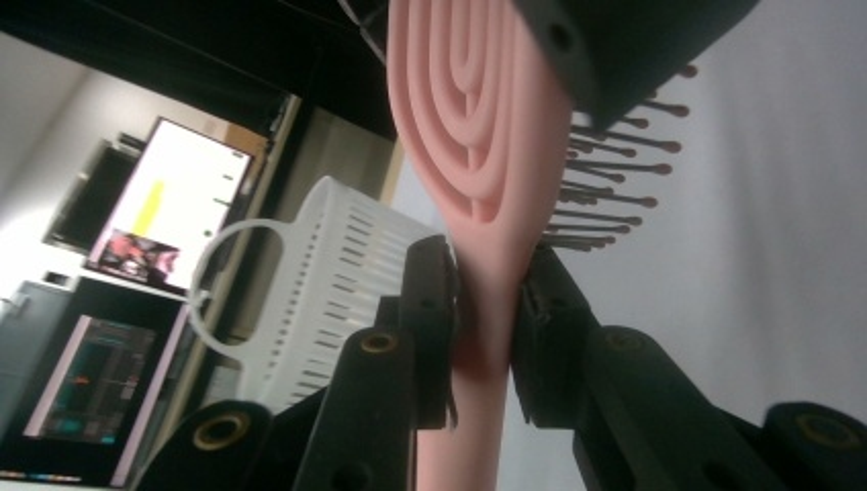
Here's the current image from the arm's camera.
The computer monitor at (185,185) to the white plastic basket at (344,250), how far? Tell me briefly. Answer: Close to 167.6 cm.
